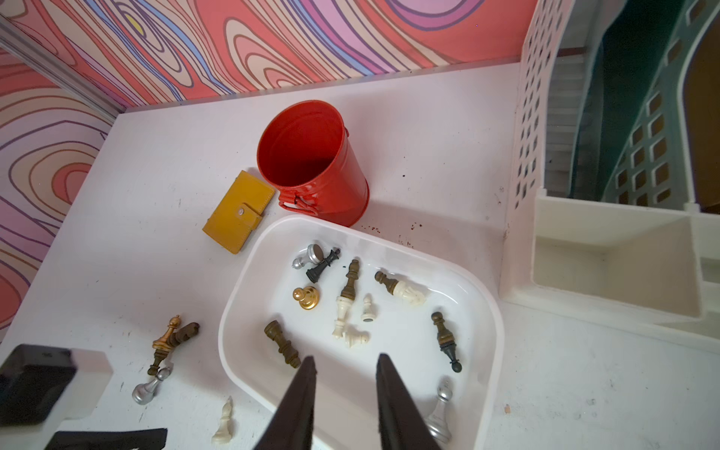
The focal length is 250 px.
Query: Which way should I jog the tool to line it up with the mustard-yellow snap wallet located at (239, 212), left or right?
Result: left
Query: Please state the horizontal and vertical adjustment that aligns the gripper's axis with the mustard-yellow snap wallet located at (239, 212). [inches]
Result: left by 6.4 inches, then down by 2.5 inches
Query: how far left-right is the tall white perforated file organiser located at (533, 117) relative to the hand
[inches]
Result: right by 6.8 inches
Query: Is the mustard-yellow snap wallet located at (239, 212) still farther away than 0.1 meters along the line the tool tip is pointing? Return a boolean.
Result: true
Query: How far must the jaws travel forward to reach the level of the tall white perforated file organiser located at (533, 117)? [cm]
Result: about 19.1 centimeters
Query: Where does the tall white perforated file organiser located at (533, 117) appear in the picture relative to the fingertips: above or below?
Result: above
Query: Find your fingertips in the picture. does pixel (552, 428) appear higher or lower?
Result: lower
